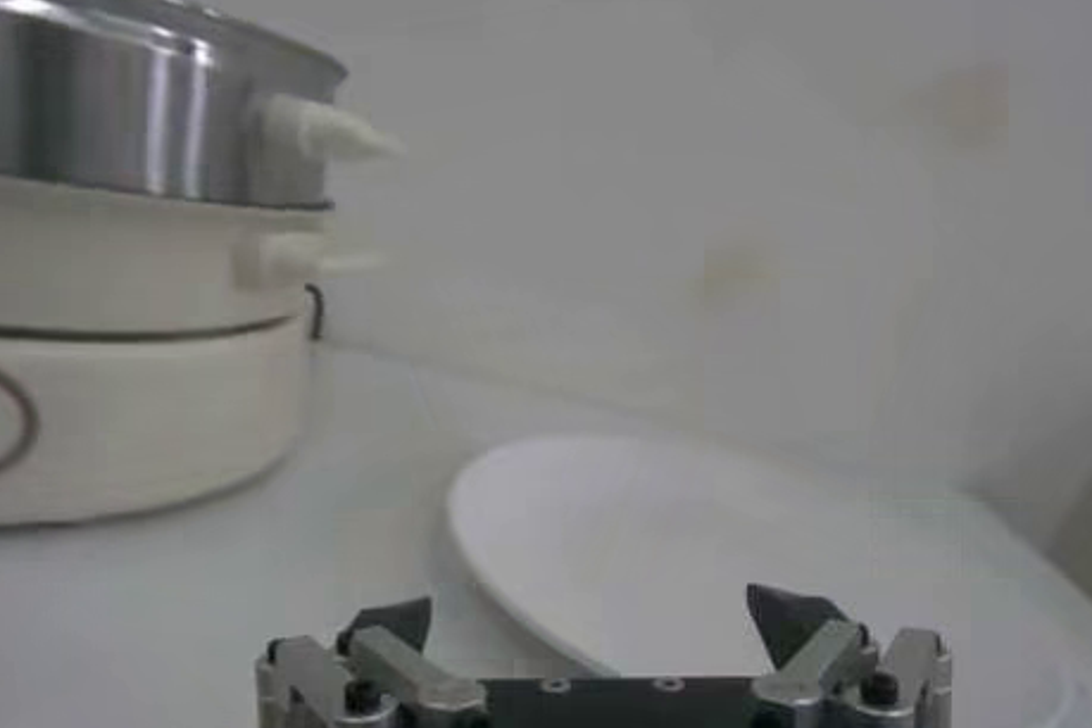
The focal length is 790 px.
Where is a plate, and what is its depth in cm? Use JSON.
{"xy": [617, 534], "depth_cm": 45.4}
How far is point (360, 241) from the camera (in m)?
0.71
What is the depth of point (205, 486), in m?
0.38
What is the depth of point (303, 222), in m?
0.38
